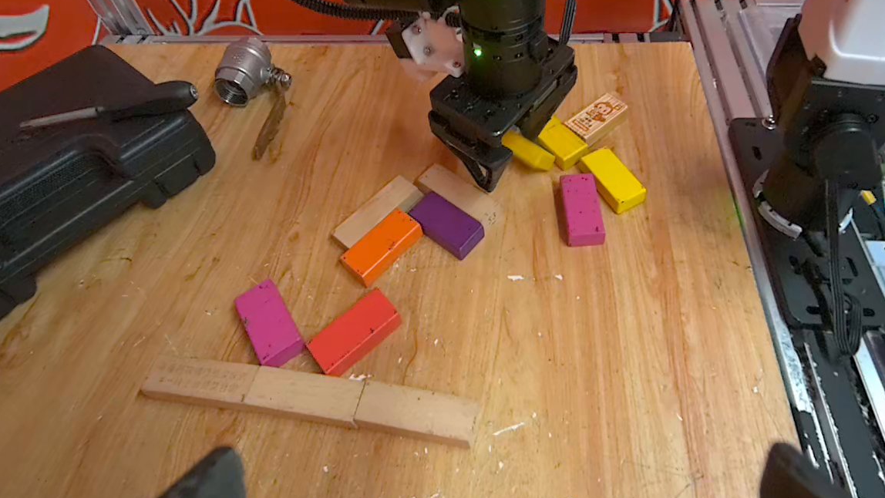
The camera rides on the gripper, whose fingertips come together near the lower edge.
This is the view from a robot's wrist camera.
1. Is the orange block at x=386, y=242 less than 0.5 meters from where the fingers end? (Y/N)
Y
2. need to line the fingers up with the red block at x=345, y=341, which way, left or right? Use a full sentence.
To line up with the red block at x=345, y=341, the gripper must shift left.
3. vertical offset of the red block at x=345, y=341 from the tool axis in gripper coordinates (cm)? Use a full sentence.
The gripper's vertical error to the red block at x=345, y=341, expressed in its own frame, is 17.2 centimeters down.
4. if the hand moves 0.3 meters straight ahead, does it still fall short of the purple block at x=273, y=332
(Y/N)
N
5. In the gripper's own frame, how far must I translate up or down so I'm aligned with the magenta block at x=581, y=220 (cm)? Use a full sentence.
The up/down offset of the magenta block at x=581, y=220 from the tool axis, in the gripper's own frame, is 13.0 centimeters down.
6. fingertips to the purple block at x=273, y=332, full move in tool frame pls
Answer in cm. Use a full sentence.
The hand-frame displacement from the fingertips to the purple block at x=273, y=332 is 16.2 centimeters to the left, 17.2 centimeters down and 22.1 centimeters forward.
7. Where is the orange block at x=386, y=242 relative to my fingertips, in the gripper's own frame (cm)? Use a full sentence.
The hand-frame displacement from the fingertips to the orange block at x=386, y=242 is 9.1 centimeters to the left, 14.4 centimeters down and 28.7 centimeters forward.
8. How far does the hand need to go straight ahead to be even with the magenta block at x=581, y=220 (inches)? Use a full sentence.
To be level with the magenta block at x=581, y=220, the gripper must still advance 11.7 inches.
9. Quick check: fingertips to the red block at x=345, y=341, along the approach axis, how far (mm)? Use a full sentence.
Depth-wise, along the approach, the red block at x=345, y=341 lies in front of the fingers by 212 millimeters.
